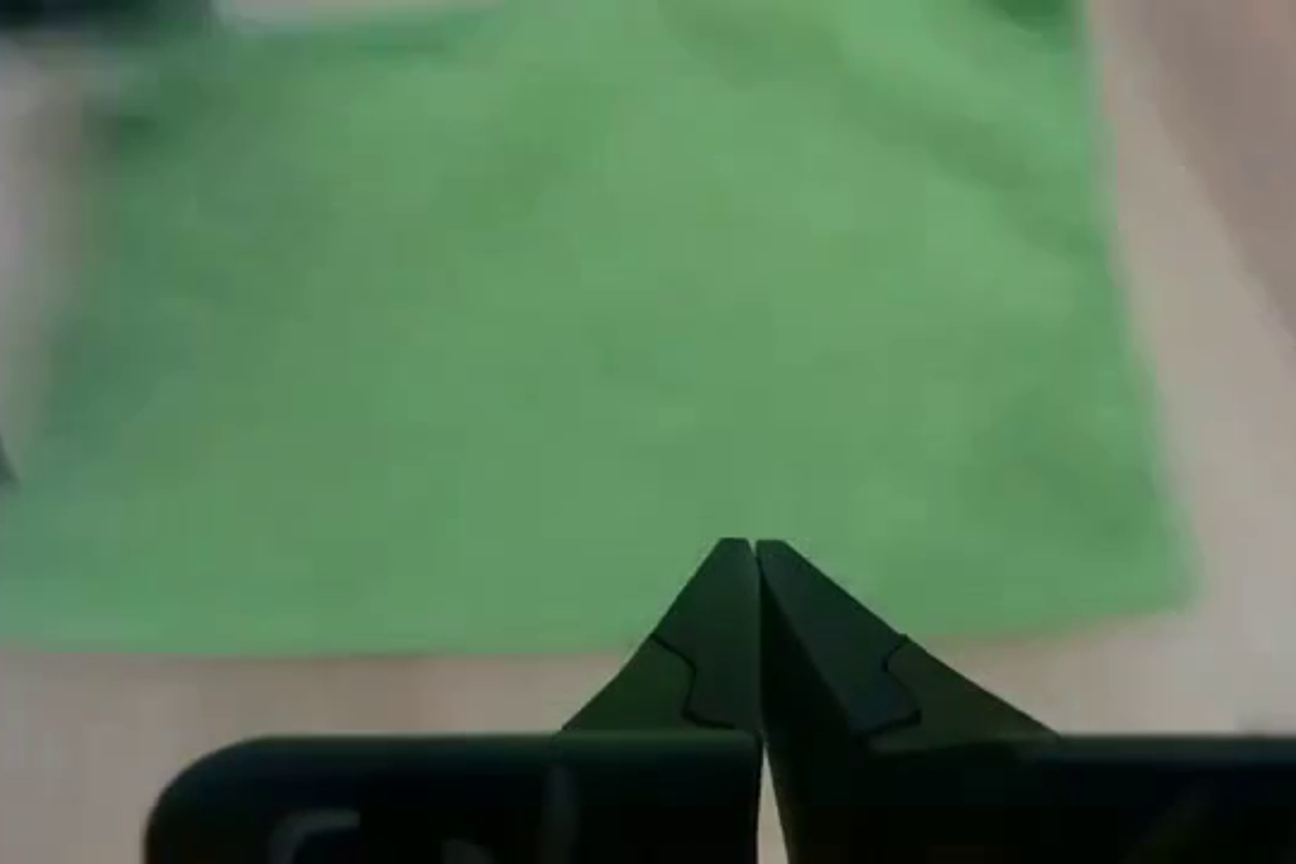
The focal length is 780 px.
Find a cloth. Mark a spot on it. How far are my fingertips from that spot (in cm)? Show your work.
Where the fingertips would meet: pixel (768, 569), depth ≈ 10.9 cm
Cloth: pixel (601, 313), depth ≈ 20.8 cm
Forward = object depth - fingertip depth = 20.8 - 10.9 = 9.9 cm
Right of the fingertips ≈ -3.5 cm
Down from the fingertips ≈ -5.1 cm
Distance = sqrt(forward^2 + right^2 + down^2) = sqrt(9.9^2 + (-3.5)^2 + (-5.1)^2) = 11.7 cm
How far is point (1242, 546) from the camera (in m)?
0.18
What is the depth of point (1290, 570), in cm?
18.3
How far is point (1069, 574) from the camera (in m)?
0.18
